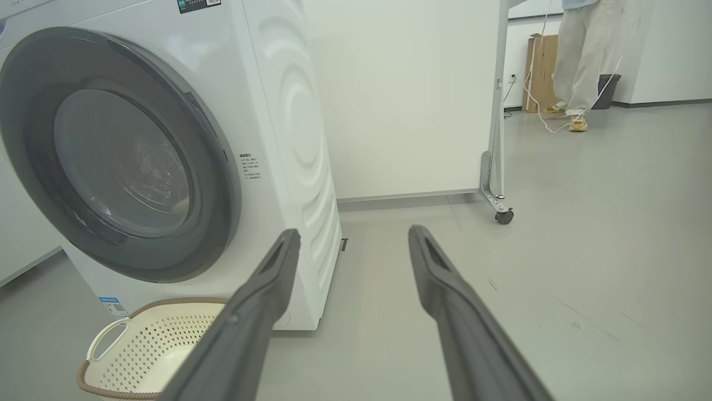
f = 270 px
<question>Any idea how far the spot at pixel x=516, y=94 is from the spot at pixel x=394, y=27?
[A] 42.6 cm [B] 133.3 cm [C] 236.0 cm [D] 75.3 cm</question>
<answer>C</answer>
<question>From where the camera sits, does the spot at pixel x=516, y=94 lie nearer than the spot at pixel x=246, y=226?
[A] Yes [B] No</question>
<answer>B</answer>
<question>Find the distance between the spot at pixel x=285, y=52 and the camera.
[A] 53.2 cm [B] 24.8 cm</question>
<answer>A</answer>
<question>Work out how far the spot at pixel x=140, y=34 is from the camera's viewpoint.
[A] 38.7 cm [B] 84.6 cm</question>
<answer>A</answer>
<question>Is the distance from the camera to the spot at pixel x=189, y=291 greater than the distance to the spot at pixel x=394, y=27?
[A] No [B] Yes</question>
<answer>A</answer>
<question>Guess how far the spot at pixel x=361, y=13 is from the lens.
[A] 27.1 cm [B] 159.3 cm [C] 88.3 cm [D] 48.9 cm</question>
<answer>C</answer>
